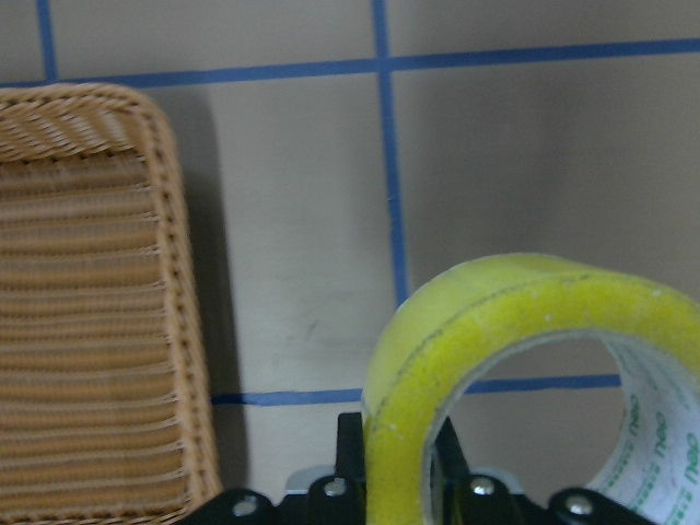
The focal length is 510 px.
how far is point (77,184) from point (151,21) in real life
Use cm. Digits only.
12.4
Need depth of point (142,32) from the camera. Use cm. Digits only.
35.1
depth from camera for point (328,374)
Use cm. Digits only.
37.4
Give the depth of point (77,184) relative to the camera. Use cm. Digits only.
35.2
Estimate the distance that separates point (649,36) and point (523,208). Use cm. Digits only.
14.4
